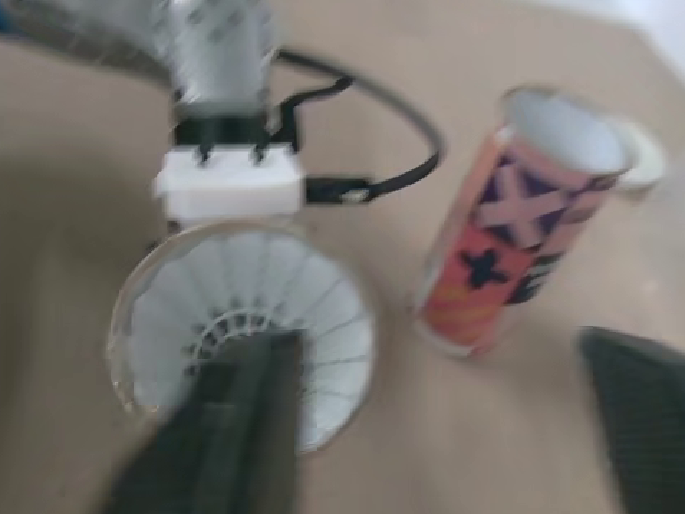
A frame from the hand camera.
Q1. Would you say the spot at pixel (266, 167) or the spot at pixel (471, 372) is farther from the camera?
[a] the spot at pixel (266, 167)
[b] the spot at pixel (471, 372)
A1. [b] the spot at pixel (471, 372)

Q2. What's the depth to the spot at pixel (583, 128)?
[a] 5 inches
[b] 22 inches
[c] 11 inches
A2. [c] 11 inches

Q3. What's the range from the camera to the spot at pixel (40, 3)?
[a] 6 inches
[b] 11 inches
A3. [b] 11 inches

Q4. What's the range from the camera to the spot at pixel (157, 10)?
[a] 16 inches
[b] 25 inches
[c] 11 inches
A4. [c] 11 inches

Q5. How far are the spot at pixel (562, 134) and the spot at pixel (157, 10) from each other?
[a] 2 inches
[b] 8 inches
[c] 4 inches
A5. [b] 8 inches

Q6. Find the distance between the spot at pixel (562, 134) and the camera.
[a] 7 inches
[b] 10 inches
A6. [b] 10 inches

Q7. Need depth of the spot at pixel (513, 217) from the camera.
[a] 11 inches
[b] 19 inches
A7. [a] 11 inches

